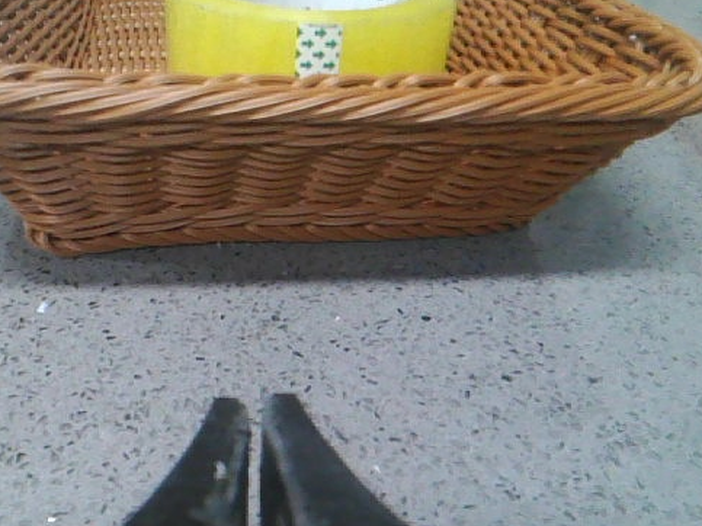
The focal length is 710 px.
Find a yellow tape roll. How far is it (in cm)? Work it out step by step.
Location: (310, 18)
Edge pixels: (164, 18), (454, 18)
Size in the image = 454 - 164 = 290 px
True size ≈ 10.5 cm
Depth = focal length · true size / size in the image = 710 · 10.5 / 290 = 25.7 cm
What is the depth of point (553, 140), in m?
0.200
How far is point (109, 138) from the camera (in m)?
0.186
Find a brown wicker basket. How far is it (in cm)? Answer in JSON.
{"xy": [282, 160], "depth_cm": 20.2}
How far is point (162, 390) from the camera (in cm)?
18.8
